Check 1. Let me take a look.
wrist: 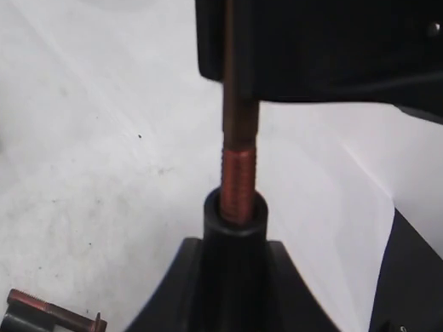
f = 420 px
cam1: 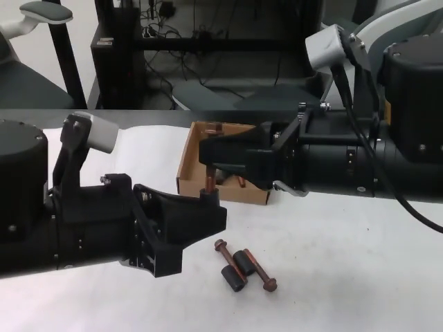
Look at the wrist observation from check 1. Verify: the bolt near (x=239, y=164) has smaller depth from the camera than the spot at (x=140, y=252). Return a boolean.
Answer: True
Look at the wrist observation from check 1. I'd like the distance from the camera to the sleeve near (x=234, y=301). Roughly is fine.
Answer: 97 mm.
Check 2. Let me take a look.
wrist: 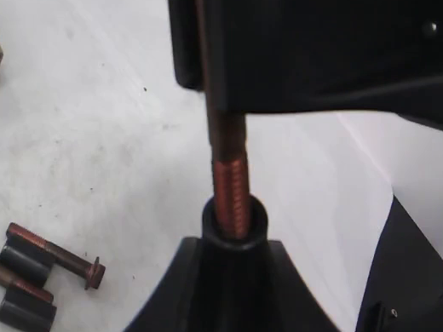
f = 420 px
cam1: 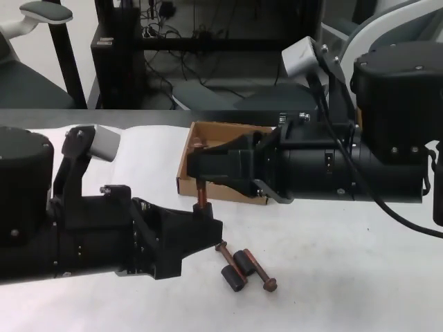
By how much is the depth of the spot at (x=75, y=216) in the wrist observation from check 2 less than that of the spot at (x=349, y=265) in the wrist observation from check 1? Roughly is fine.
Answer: 149 mm.
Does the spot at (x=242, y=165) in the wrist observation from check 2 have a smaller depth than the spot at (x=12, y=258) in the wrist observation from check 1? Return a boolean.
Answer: True
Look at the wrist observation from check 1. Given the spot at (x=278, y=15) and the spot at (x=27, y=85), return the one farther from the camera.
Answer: The spot at (x=27, y=85).
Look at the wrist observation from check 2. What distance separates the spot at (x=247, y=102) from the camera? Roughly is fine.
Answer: 71 mm.
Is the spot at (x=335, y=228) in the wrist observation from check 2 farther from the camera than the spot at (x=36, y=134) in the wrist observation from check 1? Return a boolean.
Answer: True
